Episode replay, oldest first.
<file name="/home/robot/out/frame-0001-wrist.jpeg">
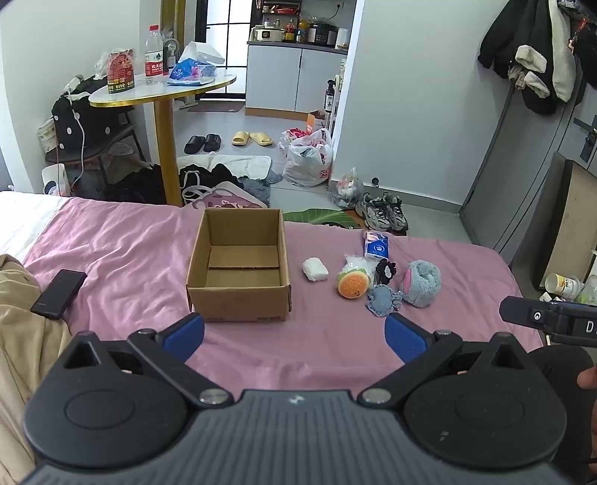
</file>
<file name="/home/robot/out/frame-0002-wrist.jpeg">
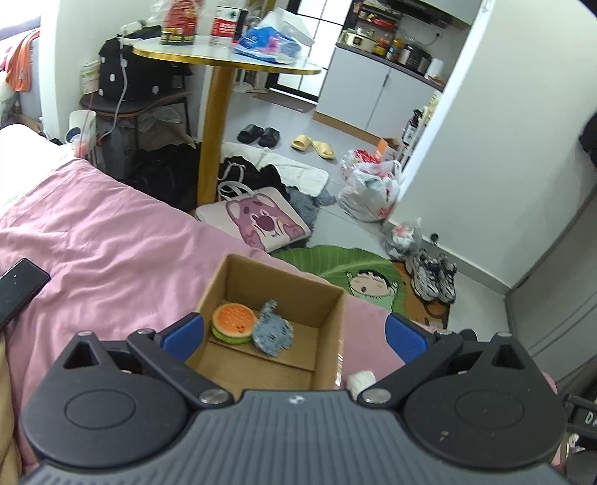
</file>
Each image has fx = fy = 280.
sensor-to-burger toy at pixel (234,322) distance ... 30.5 centimeters.
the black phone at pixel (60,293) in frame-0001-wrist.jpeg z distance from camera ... 38.1 centimeters.
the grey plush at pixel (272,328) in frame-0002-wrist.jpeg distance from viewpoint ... 32.2 centimeters.
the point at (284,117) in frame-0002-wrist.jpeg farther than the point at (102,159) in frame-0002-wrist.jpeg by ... 114.7 centimeters.
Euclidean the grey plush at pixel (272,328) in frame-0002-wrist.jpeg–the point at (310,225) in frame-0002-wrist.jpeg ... 90.8 centimeters.
